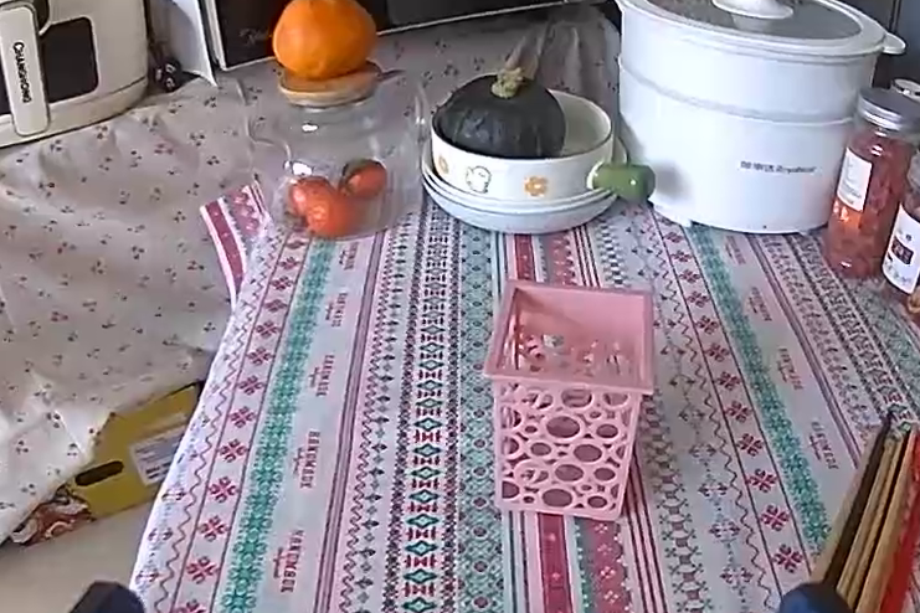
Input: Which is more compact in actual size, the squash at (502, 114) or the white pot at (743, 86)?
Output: The squash.
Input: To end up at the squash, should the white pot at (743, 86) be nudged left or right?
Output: Left.
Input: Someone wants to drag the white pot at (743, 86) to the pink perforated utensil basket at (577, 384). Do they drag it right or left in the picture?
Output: Left.
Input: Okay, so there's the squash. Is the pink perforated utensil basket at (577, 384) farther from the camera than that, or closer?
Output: Closer.
